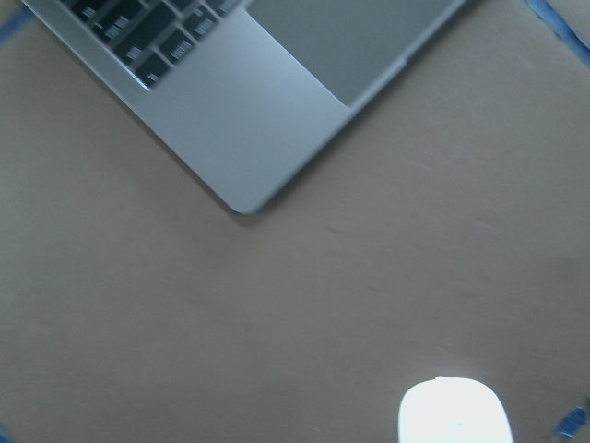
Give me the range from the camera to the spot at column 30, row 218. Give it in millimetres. I'd estimate 252 millimetres.
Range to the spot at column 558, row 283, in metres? Roughly 0.241 metres.
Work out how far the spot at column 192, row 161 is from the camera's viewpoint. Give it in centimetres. It's roughly 24.6 centimetres from the lens.
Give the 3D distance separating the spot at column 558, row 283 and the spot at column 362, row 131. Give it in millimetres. Somewhere around 140 millimetres.
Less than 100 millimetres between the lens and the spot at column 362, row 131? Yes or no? No
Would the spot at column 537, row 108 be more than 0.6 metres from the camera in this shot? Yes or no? No
